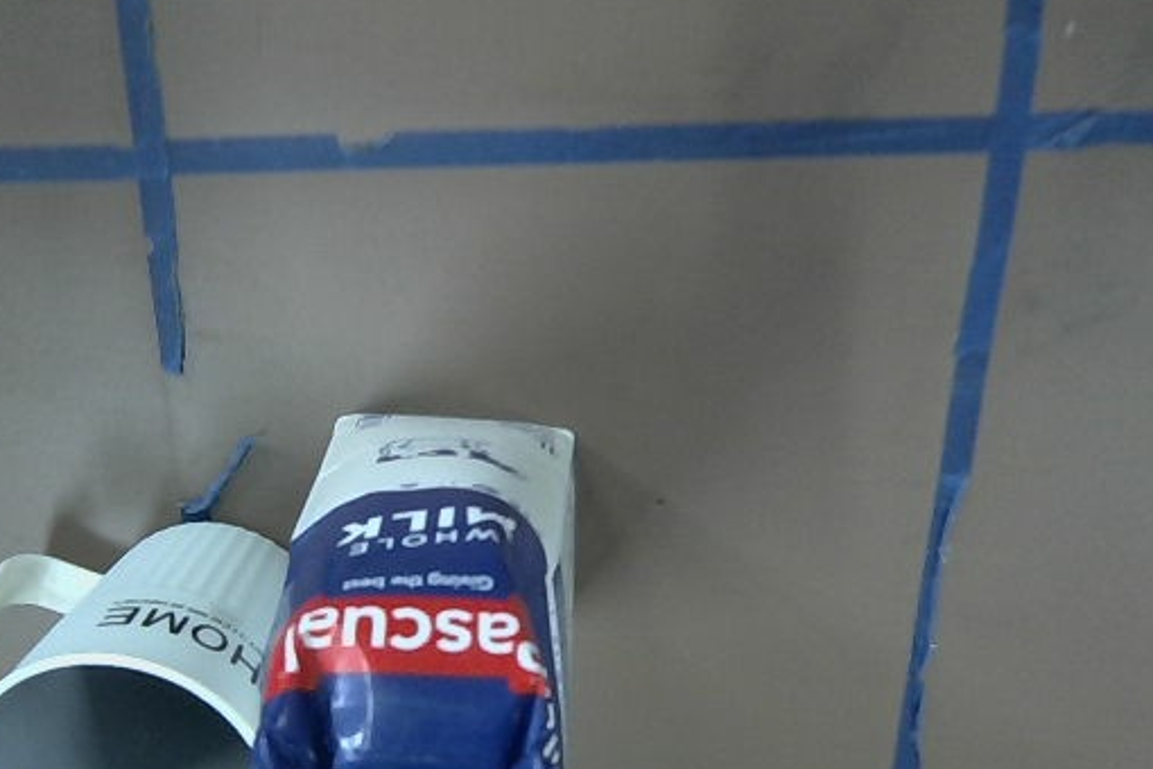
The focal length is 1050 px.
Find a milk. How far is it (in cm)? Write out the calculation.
Position in the image: (423, 647)
Edge pixels: (255, 727), (564, 750)
Size in pixels = sqrt((564 - 255)**2 + (750 - 727)**2) = 310 px
Physical size ~ 5.0 cm
Distance = focal length * physical size / size in pixels = 1050 * 5.0 / 310 = 16.9 cm
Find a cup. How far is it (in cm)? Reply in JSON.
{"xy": [114, 758], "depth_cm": 32.8}
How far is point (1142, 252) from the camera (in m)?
0.30
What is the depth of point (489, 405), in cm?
32.8
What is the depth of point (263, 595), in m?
0.31
